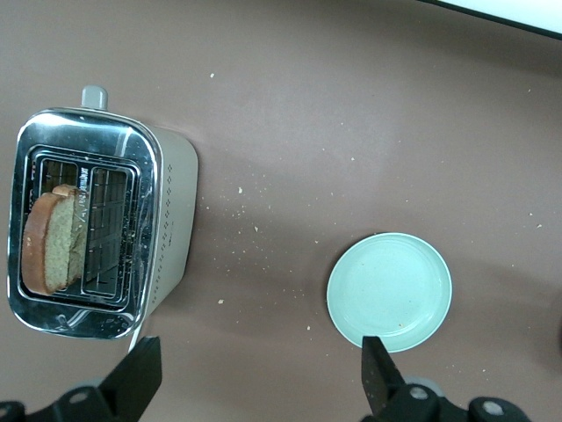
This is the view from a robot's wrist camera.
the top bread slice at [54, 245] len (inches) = 4.2
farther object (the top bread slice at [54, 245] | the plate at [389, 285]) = plate
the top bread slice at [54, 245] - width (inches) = 2.4
